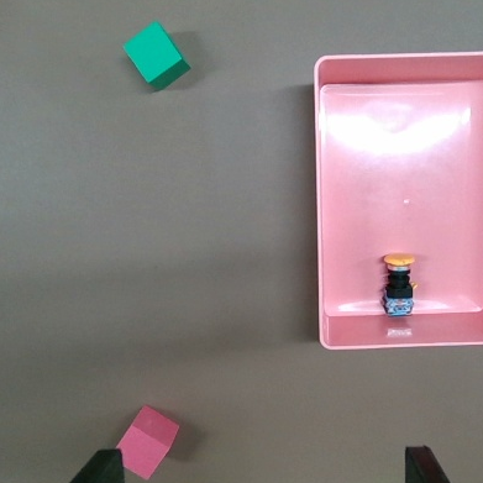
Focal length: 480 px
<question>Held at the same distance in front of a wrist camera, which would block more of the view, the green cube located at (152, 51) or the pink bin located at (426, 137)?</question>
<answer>The pink bin.</answer>
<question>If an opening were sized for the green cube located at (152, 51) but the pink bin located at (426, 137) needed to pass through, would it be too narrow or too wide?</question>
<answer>Too narrow.</answer>
